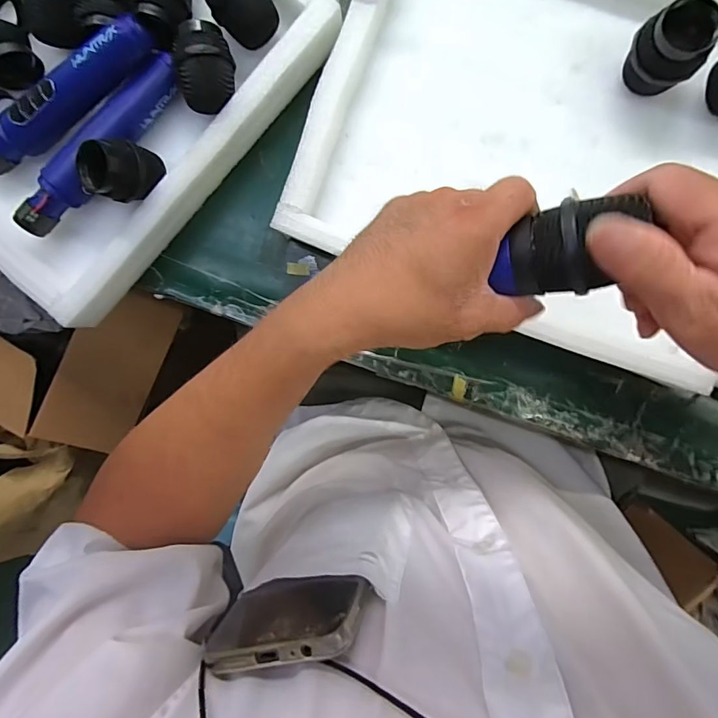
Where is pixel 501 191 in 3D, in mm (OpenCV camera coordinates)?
(72, -86, 223)

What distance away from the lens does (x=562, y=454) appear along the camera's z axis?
456 millimetres

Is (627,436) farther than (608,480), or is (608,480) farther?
(608,480)

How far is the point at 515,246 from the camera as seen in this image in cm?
22.9

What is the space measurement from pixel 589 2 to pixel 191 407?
417mm

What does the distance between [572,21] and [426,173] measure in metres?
0.16

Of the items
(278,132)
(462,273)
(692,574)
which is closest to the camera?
(462,273)

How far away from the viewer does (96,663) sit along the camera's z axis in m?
0.20

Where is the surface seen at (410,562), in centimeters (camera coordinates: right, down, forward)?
(3.1, 12.1, 28.0)

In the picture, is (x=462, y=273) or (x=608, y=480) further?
(x=608, y=480)

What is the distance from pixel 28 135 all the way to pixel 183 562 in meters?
0.40

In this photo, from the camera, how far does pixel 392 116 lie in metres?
0.37

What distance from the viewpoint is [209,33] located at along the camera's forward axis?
352mm

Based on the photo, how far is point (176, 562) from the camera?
25.8 centimetres

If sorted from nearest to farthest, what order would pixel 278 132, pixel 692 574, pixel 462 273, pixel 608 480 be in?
pixel 462 273 < pixel 278 132 < pixel 608 480 < pixel 692 574

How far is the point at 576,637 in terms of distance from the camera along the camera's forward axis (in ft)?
0.81

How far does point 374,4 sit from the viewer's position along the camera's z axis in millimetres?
335

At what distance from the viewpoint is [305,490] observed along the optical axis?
43.0cm

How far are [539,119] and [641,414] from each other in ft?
0.83

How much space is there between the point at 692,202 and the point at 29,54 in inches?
20.98

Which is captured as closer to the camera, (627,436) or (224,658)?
(224,658)

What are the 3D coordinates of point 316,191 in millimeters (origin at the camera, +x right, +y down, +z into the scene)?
(-36, -142, 367)

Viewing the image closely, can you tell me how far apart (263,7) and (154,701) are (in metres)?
0.46
